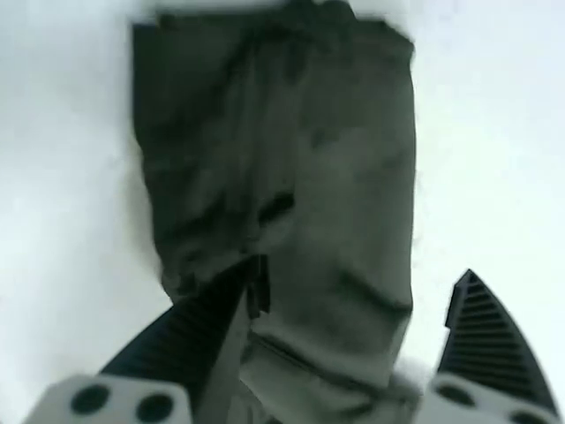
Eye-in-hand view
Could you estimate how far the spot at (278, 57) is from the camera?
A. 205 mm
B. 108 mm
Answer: A
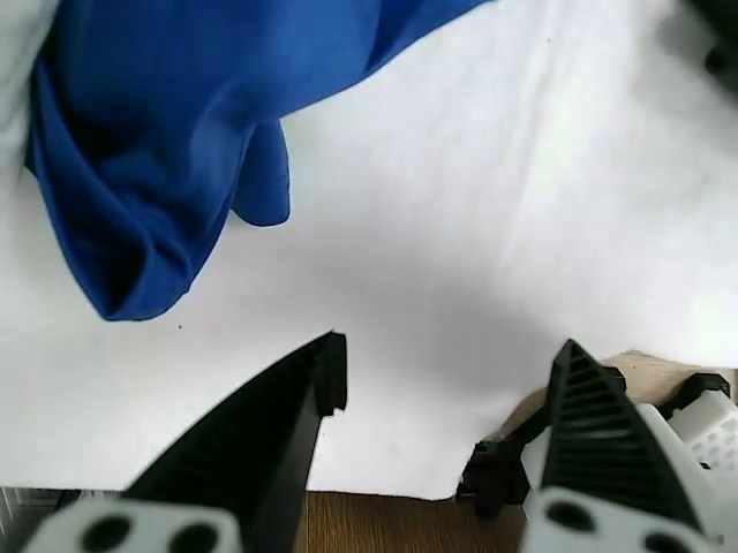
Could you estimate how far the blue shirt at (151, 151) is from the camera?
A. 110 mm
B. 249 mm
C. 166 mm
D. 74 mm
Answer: A
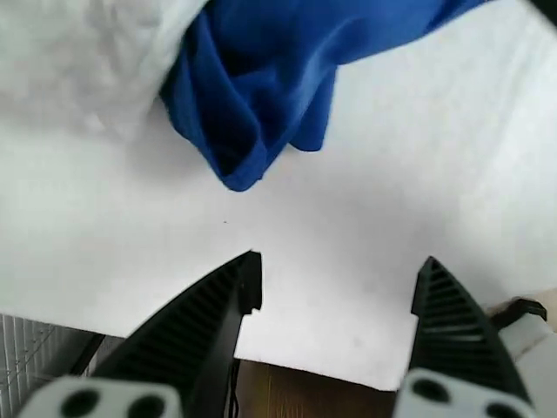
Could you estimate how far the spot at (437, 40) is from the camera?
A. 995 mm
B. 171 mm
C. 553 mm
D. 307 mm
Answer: B
